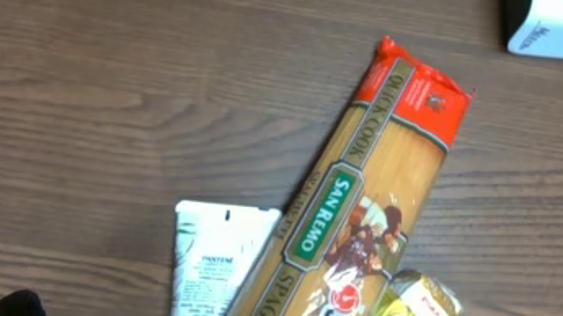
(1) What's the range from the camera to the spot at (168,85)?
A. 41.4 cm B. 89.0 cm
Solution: A
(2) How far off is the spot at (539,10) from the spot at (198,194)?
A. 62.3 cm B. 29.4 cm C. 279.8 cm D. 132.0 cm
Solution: B
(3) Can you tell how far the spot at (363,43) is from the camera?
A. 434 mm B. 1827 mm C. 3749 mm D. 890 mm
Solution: A
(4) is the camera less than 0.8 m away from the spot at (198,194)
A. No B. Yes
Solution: B
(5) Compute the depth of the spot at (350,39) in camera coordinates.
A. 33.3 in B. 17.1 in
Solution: B
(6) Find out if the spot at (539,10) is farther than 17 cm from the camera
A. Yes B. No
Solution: A
